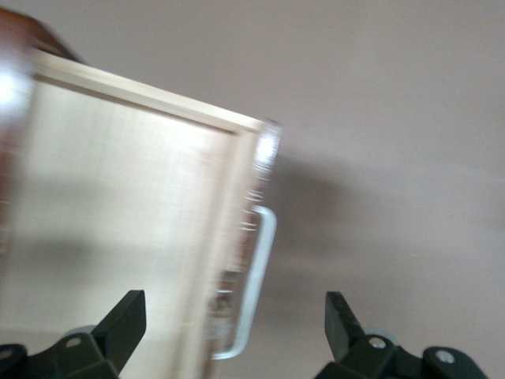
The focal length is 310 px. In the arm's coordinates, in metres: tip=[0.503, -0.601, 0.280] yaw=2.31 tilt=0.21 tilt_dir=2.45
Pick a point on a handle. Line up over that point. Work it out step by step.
Handle: pixel (269, 221)
Spot straight below the gripper: (215, 246)
Gap right in the picture ≈ 0.091 m
Gap up in the picture ≈ 0.001 m
Picture right, in the arm's axes = (cos(yaw), sin(yaw)) = (cos(2.31), sin(2.31)) = (-0.674, 0.739)
Picture up, in the arm's axes = (-sin(yaw), cos(yaw)) = (-0.739, -0.674)
Move = gap right × picture right + gap up × picture up = 0.091 × (-0.674, 0.739) + 0.001 × (-0.739, -0.674) = (-0.062, 0.067) m
New position = tip + move = (0.503, -0.601) + (-0.062, 0.067) = (0.441, -0.534) m
Length of the move = √((-0.062)² + 0.067²) = 0.091 m
Already lined up (within 0.02 m)? 0.091 ≥ 0.02, so no
